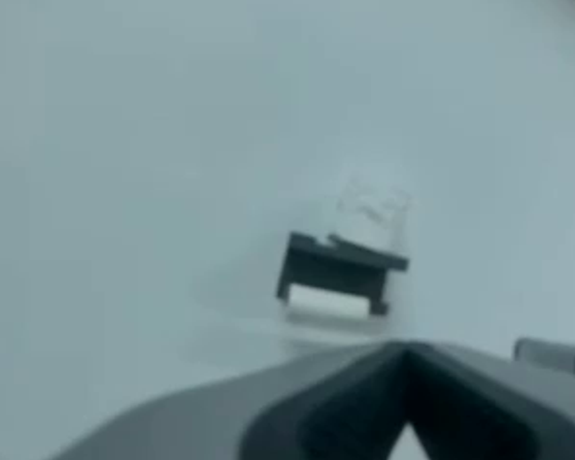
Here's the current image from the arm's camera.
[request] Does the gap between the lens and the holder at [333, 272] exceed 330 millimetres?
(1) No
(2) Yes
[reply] (2) Yes
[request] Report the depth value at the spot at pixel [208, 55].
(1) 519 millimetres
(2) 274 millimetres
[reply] (1) 519 millimetres
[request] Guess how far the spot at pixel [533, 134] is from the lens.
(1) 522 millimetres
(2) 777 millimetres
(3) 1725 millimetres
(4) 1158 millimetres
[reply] (1) 522 millimetres
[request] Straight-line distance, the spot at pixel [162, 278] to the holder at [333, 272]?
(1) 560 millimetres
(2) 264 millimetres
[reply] (2) 264 millimetres
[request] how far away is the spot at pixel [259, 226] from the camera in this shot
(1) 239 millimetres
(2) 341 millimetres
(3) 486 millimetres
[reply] (3) 486 millimetres
